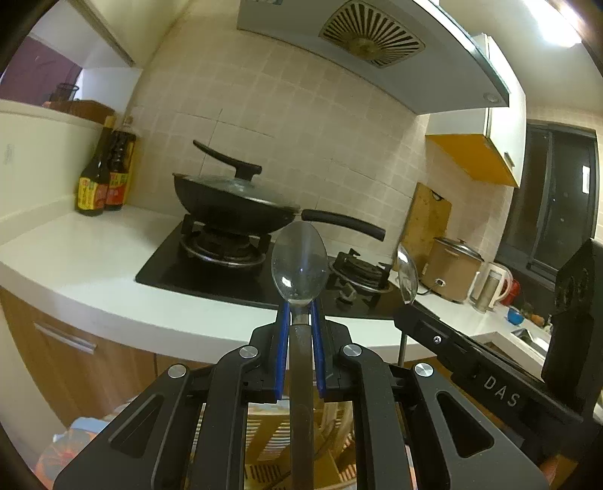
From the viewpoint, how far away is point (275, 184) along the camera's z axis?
81.7cm

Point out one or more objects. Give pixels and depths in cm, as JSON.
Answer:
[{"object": "metal spoon", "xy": [300, 260], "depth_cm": 13.2}, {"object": "kettle", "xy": [490, 287], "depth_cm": 79.7}]

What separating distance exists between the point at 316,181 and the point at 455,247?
63.2 cm

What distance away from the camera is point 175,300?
297mm

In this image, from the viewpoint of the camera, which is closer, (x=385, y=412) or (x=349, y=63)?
(x=385, y=412)

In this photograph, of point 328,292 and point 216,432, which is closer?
point 216,432

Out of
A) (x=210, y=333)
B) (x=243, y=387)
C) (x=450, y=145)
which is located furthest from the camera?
(x=450, y=145)

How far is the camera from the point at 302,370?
0.10 m

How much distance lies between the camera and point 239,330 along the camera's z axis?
0.29 metres

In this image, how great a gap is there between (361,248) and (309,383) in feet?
3.16

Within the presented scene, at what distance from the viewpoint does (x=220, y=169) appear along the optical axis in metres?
0.74

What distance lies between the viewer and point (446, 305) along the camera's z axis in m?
0.76

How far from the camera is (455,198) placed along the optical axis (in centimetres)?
111.5

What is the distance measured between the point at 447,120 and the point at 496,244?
87.0 cm

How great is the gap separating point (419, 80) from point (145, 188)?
1.09m

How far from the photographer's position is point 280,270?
13.2 cm

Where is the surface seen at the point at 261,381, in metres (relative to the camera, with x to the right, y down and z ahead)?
(-0.013, 0.043, 0.067)

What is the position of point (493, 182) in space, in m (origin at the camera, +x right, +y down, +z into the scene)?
(1.149, -0.399, 0.986)
